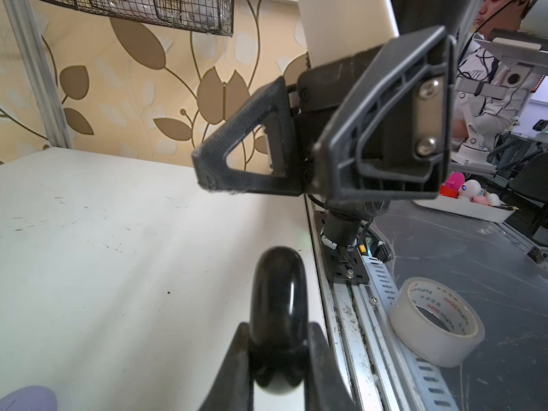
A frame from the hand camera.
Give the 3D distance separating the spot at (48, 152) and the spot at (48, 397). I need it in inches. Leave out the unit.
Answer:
25.1
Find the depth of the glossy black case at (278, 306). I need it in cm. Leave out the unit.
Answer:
7.8
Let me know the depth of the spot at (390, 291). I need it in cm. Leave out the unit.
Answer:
36.6
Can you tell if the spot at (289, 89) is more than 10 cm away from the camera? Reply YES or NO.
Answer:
YES.
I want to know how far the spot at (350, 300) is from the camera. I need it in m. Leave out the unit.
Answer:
0.343
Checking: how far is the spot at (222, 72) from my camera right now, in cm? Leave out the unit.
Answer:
61.0
